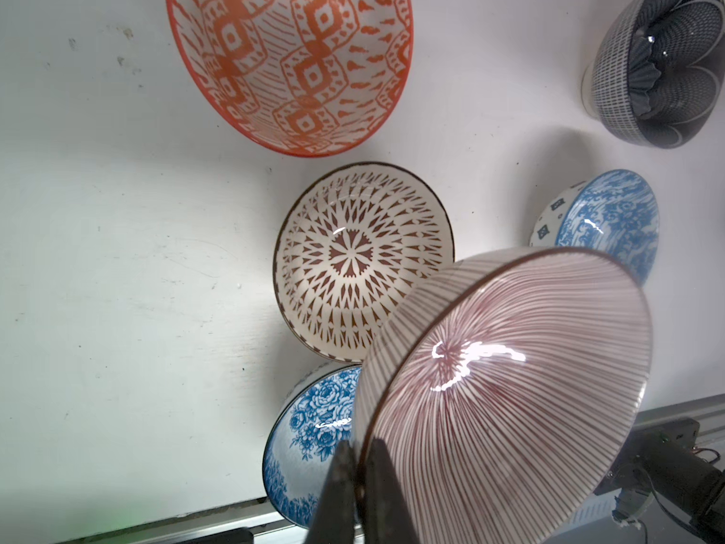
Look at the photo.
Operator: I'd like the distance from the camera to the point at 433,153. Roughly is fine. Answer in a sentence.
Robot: Measured from the camera, the point at 433,153 is 0.25 metres away.
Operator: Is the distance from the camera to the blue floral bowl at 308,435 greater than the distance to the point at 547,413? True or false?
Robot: true
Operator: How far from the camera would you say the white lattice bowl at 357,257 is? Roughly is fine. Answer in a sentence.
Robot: The range from the camera to the white lattice bowl at 357,257 is 0.23 metres.
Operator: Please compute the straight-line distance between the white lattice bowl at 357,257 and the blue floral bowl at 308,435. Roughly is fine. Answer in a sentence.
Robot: As the crow flies, the white lattice bowl at 357,257 to the blue floral bowl at 308,435 is 0.14 metres.
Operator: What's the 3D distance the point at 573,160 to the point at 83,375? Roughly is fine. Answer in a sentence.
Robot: The distance from the point at 573,160 to the point at 83,375 is 0.42 metres.
